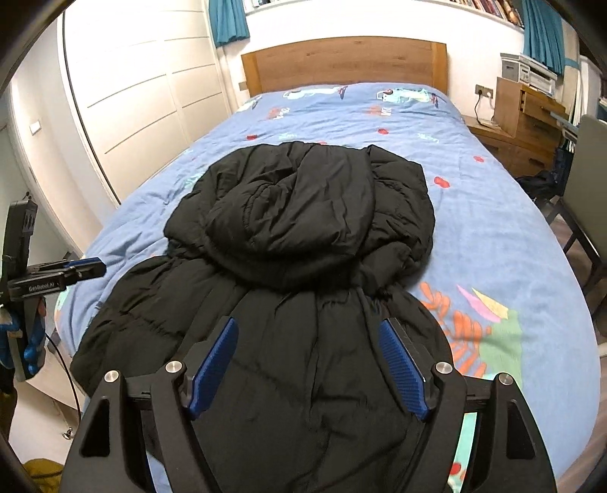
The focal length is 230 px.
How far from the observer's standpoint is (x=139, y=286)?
1.092 feet

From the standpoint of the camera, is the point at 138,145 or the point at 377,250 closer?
the point at 377,250

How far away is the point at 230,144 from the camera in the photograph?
856 mm

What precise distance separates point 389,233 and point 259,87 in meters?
1.91

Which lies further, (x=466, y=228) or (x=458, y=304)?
(x=466, y=228)

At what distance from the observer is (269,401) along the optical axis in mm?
189

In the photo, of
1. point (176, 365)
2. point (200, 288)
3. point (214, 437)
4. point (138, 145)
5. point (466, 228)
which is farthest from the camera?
point (138, 145)

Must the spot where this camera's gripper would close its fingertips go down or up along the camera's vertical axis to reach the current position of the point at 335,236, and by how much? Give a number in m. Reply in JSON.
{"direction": "up", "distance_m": 0.058}

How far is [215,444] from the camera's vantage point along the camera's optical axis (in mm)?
158

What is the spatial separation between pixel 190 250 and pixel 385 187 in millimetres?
344

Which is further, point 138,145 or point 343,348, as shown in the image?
point 138,145

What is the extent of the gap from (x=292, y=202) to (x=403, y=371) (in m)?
0.24

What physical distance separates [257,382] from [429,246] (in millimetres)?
286

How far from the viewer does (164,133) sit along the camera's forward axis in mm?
1120

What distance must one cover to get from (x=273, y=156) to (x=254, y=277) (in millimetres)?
198

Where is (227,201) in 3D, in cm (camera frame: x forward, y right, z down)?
(27.0, -10.1, -6.7)

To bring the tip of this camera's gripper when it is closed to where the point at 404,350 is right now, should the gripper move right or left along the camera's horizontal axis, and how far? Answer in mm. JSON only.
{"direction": "right", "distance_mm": 37}

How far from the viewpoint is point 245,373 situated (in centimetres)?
21.0

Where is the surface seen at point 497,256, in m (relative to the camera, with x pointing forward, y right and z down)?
(0.302, 0.329, 0.001)

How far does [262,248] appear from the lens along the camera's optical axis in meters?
0.25

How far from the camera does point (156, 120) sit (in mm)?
1020

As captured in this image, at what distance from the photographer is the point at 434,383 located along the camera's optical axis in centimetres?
6.4

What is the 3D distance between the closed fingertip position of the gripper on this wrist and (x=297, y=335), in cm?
11.5

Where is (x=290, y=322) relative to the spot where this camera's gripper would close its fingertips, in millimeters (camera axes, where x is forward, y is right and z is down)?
(115, -21, 37)

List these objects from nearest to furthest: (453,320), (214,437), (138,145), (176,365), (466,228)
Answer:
1. (176,365)
2. (214,437)
3. (453,320)
4. (466,228)
5. (138,145)

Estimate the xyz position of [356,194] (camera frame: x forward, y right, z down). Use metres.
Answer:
(0.303, 0.066, -0.084)

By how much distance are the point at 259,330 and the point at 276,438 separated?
4.68 inches
